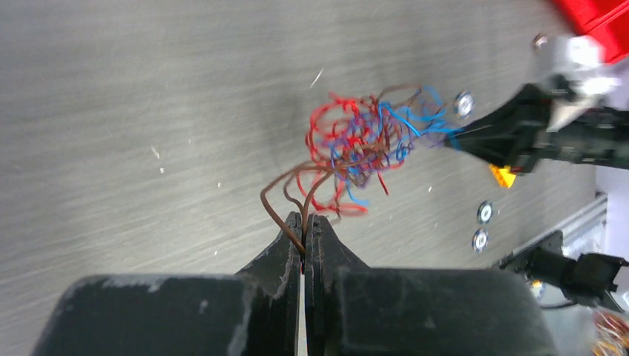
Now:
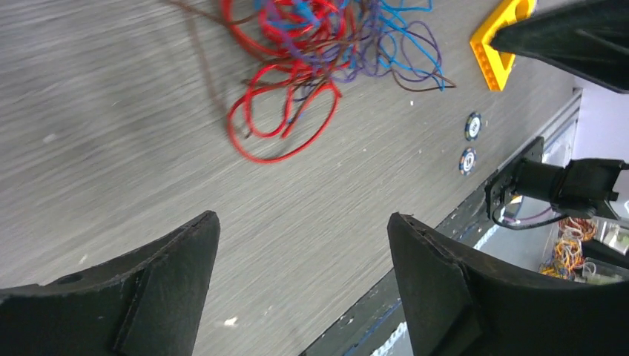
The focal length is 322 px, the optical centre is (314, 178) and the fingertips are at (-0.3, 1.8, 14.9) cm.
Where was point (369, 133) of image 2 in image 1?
[395, 206]
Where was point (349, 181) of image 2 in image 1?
[378, 237]
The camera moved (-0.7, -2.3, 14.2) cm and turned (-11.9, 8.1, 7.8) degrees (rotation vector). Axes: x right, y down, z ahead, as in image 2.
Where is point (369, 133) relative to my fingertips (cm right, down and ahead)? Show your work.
Match in image 1: (395, 206)
Lens distortion: small
Corrected for the turn = (395, 206) rotated by (11.9, -8.1, -7.8) degrees = (347, 131)
Disparity in x = 347 - 369 = -22 px
Pixels from centre = 347 - 314 = 33 px
Depth = (focal length * move right - pixels from centre * move ahead) / disparity = (322 * (-0.7) - 33 * 14.2) / (-22) = (-225.4 - 468.6) / (-22) = -694 / (-22) = 31.5 cm
Right of the camera = (x - centre x) * depth / focal length = (369 - 314) * 31.5 / 322 = 5.4 cm
Down from the camera = (y - centre y) * depth / focal length = (133 - 178) * 31.5 / 322 = -4.4 cm
Offset = (right, down, depth) - fingertips = (5.4, -4.4, 31.5) - (-0.3, 1.8, 14.9) = (5.7, -6.2, 16.6) cm
Is that point where the fingertips would close? no
